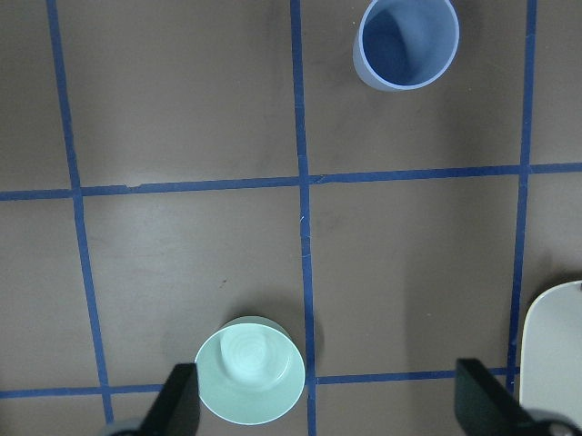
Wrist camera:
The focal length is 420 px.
Q: How far the fingers are from the mint-green bowl at pixel column 250, row 371 (metres)? Return JSON.
A: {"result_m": 0.358}
